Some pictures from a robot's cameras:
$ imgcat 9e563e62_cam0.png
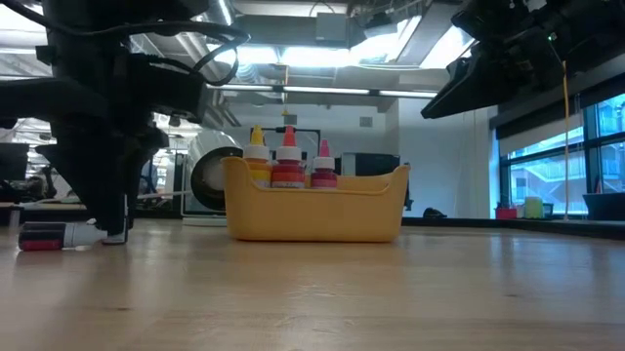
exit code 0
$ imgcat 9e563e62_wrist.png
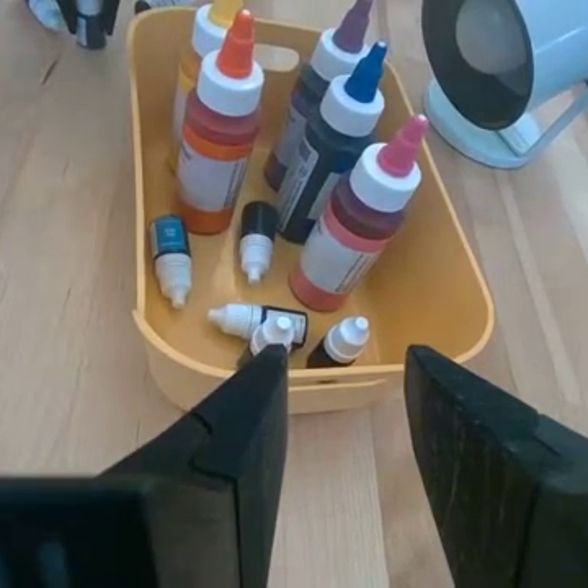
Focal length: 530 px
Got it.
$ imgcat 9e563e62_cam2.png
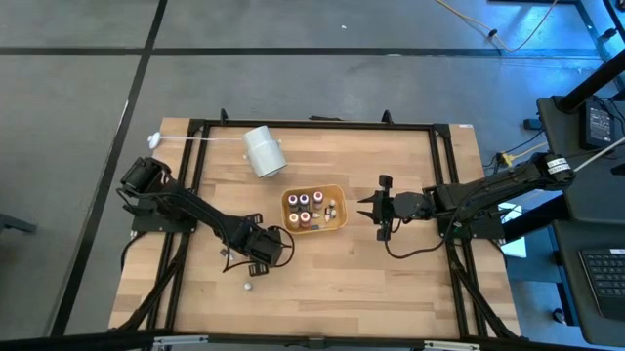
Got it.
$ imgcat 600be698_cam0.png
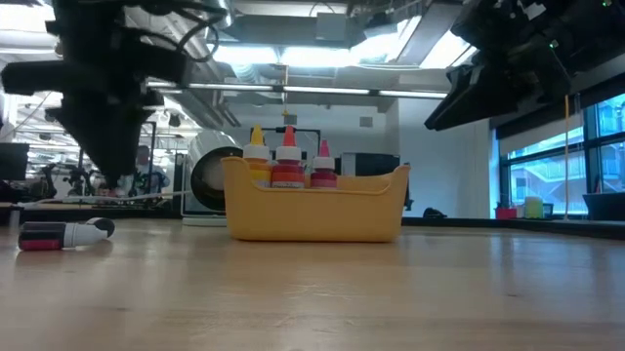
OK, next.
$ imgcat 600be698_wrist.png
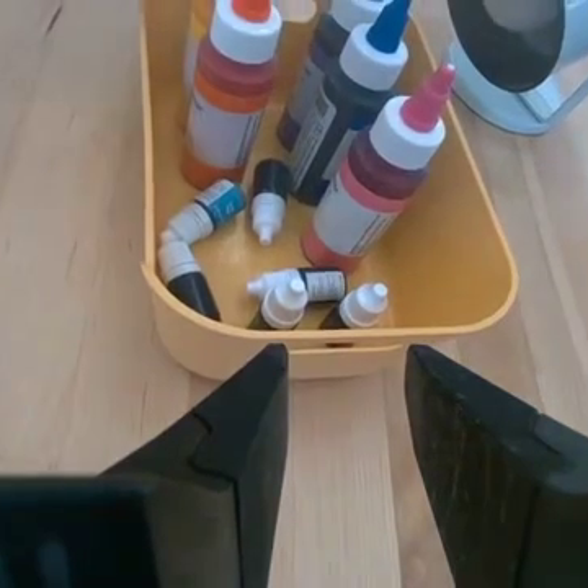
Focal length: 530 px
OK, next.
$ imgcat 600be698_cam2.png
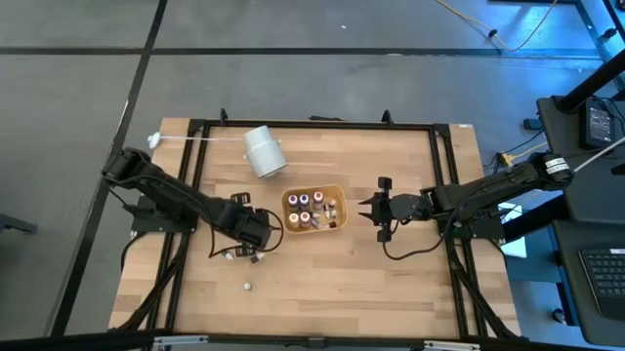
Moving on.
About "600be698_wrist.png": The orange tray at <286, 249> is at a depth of 11 inches.
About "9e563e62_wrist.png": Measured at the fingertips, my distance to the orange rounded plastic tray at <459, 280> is 6 inches.
